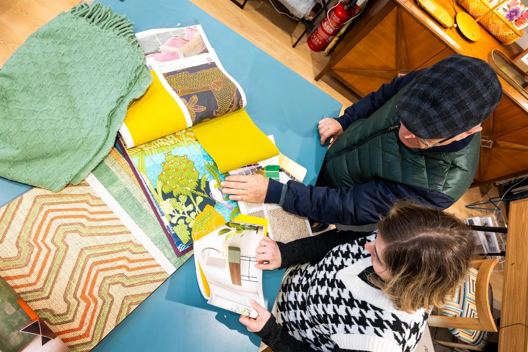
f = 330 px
<question>closer one? the yellow fabric swatch located at (235,134) / the plaid flat cap
Tell me briefly.</question>
<answer>That would be the plaid flat cap.</answer>
<question>How far does the open catalog page located at (230,267) lie from the point of view of this shot? Tell me briefly.</question>
<answer>Close to 0.863 m.</answer>
<question>Which is further off, the fabric swatch book located at (184,148) or the striped cushion? Tell me briefly.</question>
<answer>The striped cushion is farther.</answer>
<question>How far off is the open catalog page located at (230,267) from the striped cushion located at (467,311)? Tell me briefly.</question>
<answer>That's roughly 1.214 m.</answer>
<question>What's the distance to the surface at (182,152) from the camera position? Tell me briefly.</question>
<answer>0.926 m.</answer>
